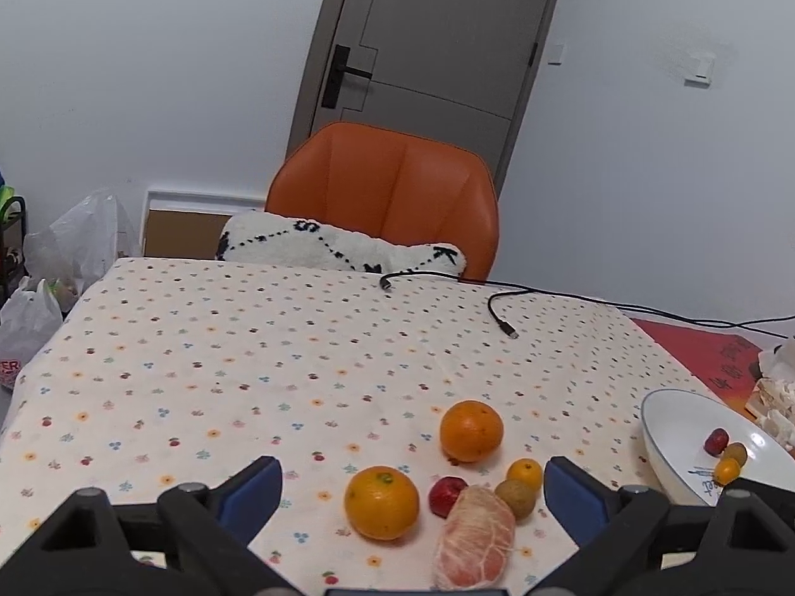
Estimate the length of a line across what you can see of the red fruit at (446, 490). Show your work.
Actual size ~ 2.5 cm
Opposite edges: (432, 512), (456, 476)
Apparent size = sqrt((456 - 432)**2 + (512 - 476)**2) = 43 px
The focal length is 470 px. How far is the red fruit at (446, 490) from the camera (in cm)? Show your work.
Distance = focal length * actual size / apparent size = 470 * 2.5 / 43 = 27.3 cm
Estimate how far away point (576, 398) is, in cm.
42.8
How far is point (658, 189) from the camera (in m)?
1.151
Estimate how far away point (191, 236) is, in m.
1.465
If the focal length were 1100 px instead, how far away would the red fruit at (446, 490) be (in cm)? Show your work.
Distance = focal length * actual size / apparent size = 1100 * 2.5 / 43 = 64.0 cm
